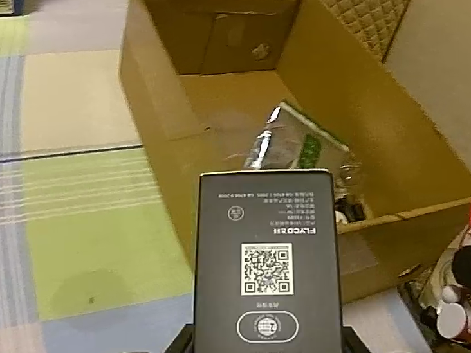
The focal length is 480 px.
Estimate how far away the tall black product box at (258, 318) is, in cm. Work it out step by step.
Actual size ≈ 4.2 cm
Edge pixels: (193, 318), (341, 318)
Size in pixels = 341 - 193 = 148 px
Depth = focal length * actual size / size in pixels = 480 * 4.2 / 148 = 13.6 cm
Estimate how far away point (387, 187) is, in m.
0.482
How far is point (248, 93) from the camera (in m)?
0.573
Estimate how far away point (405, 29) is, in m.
0.992
